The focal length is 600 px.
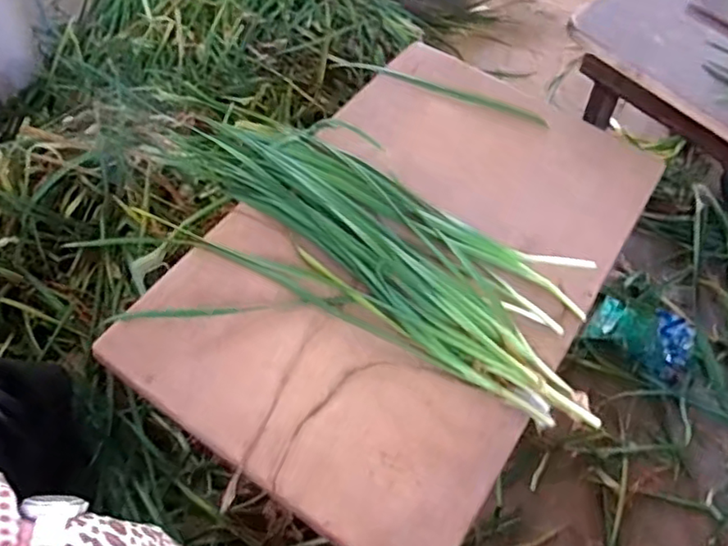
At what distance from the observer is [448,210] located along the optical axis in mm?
630

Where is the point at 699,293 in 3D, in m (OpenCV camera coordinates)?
(0.566, 0.034, 1.014)

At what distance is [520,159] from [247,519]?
54.0 centimetres

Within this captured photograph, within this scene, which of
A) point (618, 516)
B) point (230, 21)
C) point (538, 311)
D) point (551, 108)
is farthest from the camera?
point (230, 21)

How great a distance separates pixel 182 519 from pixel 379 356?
1.256 ft

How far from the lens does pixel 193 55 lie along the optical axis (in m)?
0.958

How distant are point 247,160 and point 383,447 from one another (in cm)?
32.4

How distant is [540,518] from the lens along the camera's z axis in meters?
0.816

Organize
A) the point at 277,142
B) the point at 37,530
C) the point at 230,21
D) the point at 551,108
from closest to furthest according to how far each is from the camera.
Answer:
1. the point at 37,530
2. the point at 277,142
3. the point at 551,108
4. the point at 230,21

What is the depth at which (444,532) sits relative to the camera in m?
0.470

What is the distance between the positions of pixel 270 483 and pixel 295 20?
79.1cm

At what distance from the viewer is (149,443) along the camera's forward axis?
2.489 ft

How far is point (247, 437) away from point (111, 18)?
0.906 metres

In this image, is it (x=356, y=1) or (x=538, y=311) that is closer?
(x=538, y=311)

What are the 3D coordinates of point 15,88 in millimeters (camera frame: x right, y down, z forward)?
(-624, -330, 1078)

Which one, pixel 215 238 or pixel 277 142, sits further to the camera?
pixel 277 142

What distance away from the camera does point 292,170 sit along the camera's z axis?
0.626 m

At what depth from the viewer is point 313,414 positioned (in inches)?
20.10

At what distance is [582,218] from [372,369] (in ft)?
0.953

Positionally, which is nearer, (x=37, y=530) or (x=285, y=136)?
(x=37, y=530)

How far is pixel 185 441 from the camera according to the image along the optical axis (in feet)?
2.519

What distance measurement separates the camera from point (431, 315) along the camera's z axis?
1.775 feet

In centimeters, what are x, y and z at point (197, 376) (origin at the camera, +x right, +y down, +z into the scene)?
(-14.4, 8.9, 51.8)
